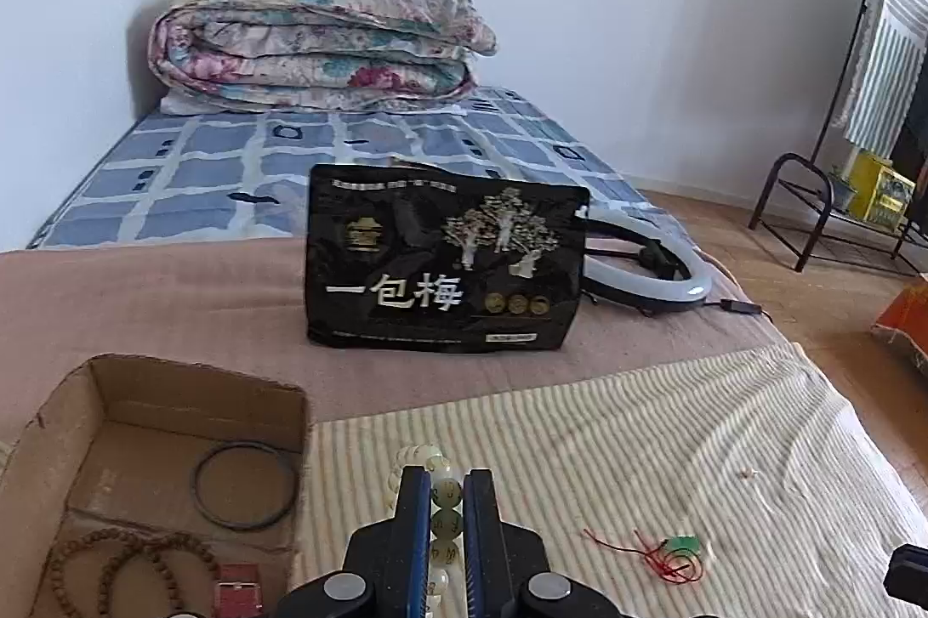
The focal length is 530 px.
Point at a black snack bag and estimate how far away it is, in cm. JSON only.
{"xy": [419, 257], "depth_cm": 42.4}
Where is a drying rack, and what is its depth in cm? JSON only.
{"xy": [816, 196], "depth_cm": 168.1}
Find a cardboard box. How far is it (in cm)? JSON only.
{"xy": [111, 450], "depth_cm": 30.6}
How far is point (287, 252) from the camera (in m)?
0.54
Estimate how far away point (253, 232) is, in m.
0.58
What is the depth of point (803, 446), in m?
0.43
